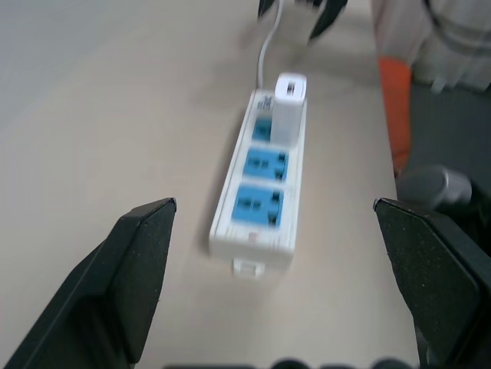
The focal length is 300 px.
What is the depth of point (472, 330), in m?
0.061
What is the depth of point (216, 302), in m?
0.198
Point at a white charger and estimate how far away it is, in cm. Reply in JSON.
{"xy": [290, 88], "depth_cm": 22.6}
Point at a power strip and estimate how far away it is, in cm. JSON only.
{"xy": [253, 232], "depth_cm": 20.0}
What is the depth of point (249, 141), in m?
0.250
